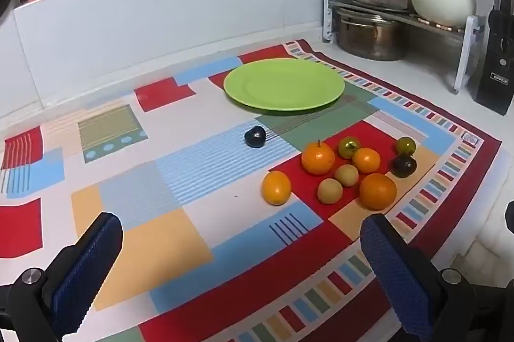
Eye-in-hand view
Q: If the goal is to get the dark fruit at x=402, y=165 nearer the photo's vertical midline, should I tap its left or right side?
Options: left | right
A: right
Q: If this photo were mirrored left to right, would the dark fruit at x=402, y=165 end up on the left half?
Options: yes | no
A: yes
